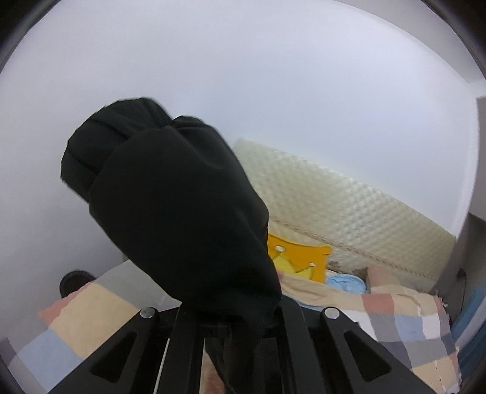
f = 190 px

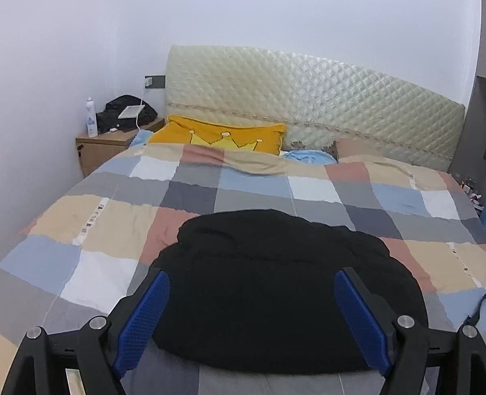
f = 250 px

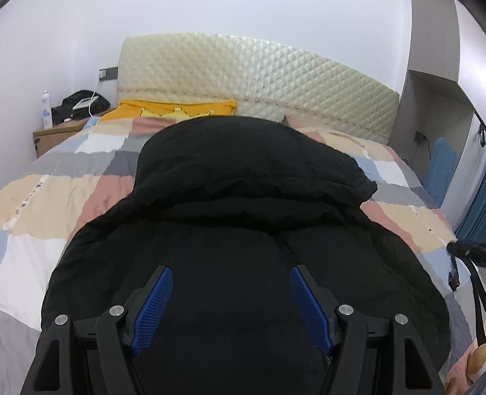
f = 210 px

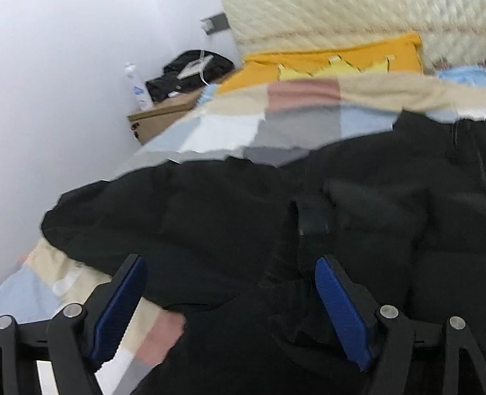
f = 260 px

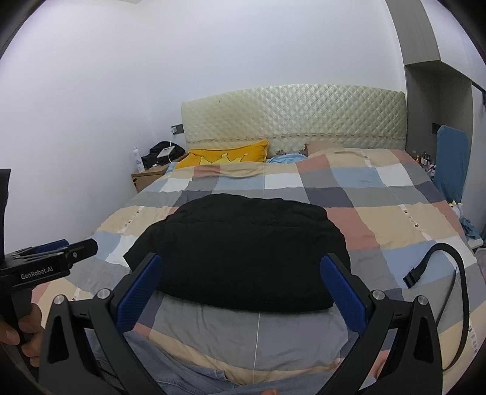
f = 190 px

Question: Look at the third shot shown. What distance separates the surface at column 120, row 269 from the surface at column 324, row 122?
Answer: About 121.7 cm, straight-line.

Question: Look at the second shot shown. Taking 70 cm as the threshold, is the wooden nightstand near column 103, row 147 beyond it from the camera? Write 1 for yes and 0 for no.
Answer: 1

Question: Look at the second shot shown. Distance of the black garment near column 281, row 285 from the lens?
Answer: Its depth is about 37.0 cm.

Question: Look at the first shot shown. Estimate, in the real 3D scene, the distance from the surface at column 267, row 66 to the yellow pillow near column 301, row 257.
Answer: I get 112.3 cm.

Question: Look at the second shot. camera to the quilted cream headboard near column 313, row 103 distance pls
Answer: It's 119.6 cm away.

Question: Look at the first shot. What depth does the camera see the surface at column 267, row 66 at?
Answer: 88.8 cm.

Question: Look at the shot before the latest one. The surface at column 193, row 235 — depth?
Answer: 27.7 cm or so.

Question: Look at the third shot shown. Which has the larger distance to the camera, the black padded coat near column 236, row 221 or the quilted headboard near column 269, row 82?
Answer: Farther: the quilted headboard

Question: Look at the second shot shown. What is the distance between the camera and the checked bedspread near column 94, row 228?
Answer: It's 63.6 cm away.

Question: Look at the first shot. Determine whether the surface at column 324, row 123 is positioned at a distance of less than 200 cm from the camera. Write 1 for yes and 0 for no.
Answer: 1

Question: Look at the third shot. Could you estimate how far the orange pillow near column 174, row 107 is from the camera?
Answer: It's roughly 87.5 cm from the lens.

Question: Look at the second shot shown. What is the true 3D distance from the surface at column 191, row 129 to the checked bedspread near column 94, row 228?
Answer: It comes to 72.6 cm.

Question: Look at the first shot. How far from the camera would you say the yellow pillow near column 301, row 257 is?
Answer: The depth is 81.8 cm.

